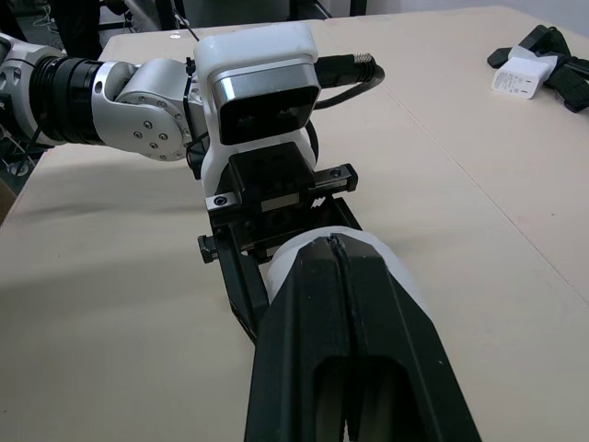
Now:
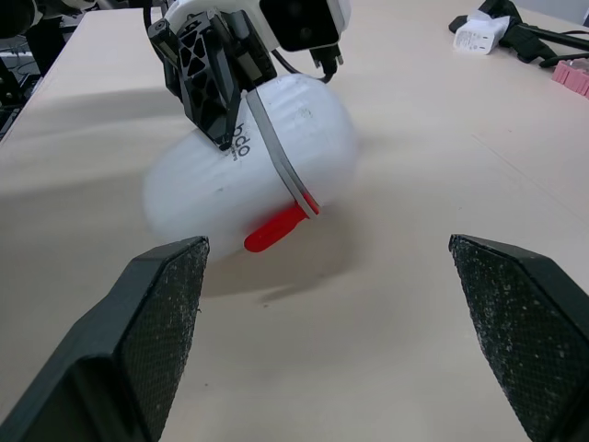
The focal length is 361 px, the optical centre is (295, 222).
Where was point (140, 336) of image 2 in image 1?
on the gripper
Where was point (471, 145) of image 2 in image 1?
[508, 239]
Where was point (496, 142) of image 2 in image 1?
[537, 233]
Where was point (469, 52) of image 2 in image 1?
[509, 95]
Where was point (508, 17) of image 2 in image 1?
[555, 57]
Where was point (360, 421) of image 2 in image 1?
out of view
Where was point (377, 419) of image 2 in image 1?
out of view
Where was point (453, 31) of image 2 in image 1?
[492, 66]
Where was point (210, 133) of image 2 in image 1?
moved
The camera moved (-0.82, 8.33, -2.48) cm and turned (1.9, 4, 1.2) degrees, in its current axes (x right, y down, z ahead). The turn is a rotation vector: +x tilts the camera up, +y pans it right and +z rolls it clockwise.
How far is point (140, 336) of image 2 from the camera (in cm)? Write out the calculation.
In image 1: it moves with the camera, so can't triangulate
Depth by eye ≈ 6.1 cm
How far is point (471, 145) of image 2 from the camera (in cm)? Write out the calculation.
In image 1: (508, 239)
Lens distortion: small
With the camera's turn undone = (508, 239) rotated by (-1.9, -4, -1.2) degrees = (476, 246)
Disparity in y = 246 - 145 = 101 px
Pixels from centre = 246 - 222 = 24 px
Depth = (focal length · move down - pixels from centre · move ahead) / disparity = (361 · 8.33 - 24 · (-2.48)) / 101 = (3007.13 - (-59.52)) / 101 = 3066.65 / 101 = 30.4 cm
